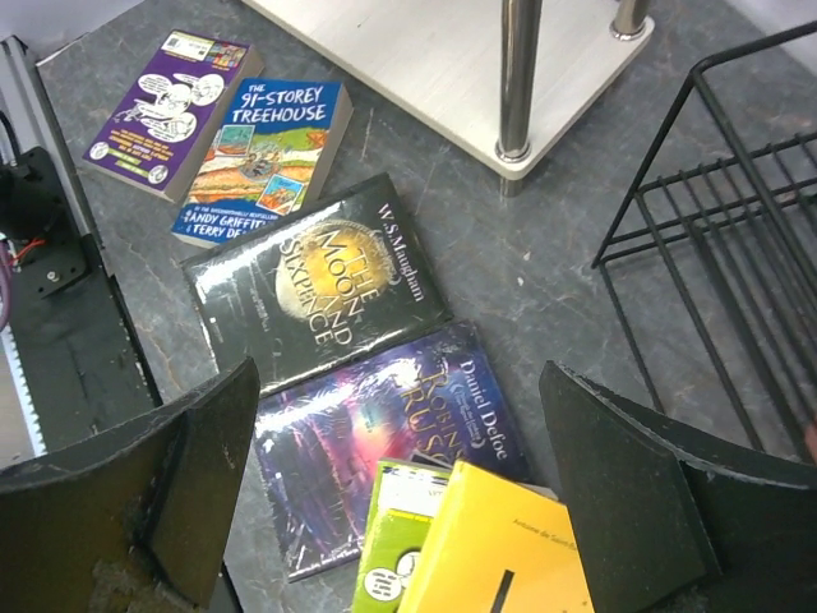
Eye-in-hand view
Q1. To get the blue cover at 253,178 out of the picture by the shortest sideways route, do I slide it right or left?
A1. left

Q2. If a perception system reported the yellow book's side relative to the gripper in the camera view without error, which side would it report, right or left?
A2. right

